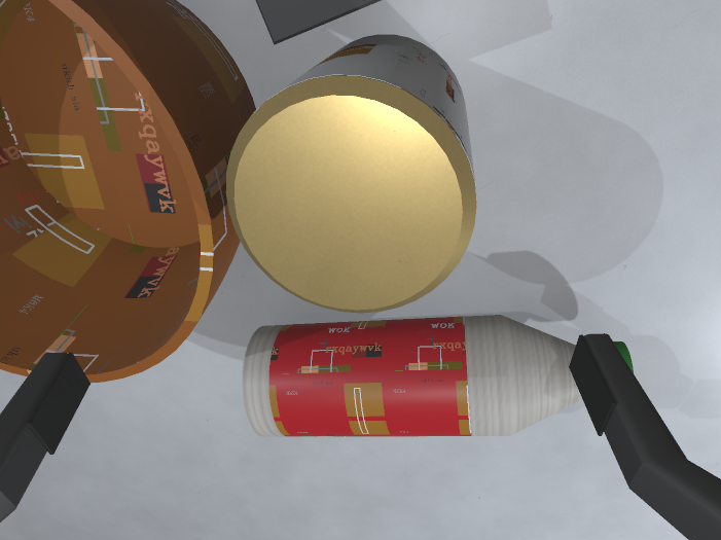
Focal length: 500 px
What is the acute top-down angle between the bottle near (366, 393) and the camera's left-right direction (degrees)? ~9 deg
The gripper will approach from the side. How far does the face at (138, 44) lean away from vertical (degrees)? ~2 deg
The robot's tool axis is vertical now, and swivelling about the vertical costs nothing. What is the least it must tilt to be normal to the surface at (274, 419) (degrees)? ~2 deg
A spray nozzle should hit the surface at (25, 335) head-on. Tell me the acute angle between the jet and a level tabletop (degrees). ~4 deg
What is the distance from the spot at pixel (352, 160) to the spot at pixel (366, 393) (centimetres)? ~14 centimeters
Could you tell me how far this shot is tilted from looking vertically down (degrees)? ~32 deg
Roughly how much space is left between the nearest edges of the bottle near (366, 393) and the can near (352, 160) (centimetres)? ~6 centimeters
